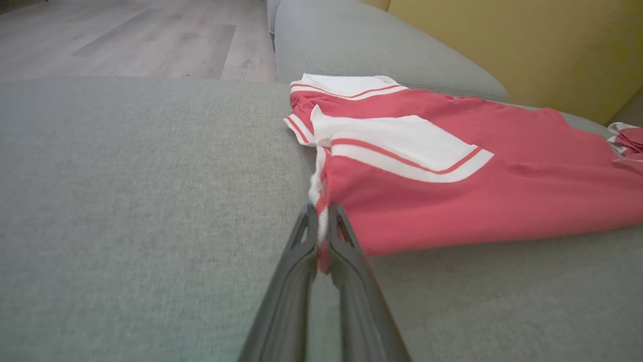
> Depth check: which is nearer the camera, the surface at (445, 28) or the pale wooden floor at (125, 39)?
The surface at (445, 28)
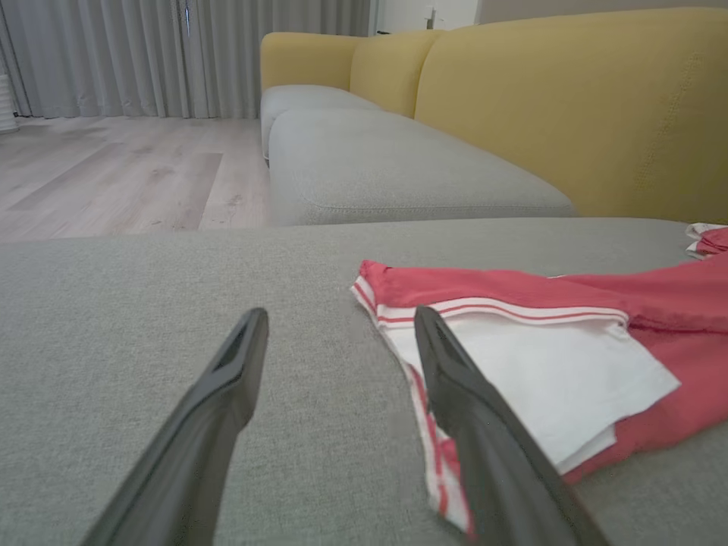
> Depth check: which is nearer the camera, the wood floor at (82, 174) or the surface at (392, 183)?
The surface at (392, 183)
